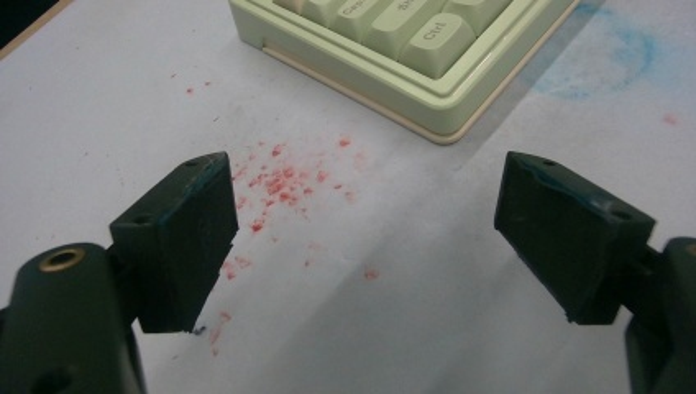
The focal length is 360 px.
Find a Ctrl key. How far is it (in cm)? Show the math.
Location: (445, 36)
Edges: (420, 29), (453, 63)
Apparent size = √((453 - 420)² + (63 - 29)²) = 47 px
True size ≈ 1.7 cm
Distance from the camera = focal length · true size / apparent size = 360 · 1.7 / 47 = 13.0 cm
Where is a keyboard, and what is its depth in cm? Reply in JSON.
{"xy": [424, 58], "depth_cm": 12.3}
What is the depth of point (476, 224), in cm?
11.8
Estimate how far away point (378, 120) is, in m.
0.15
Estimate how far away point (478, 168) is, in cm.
12.7
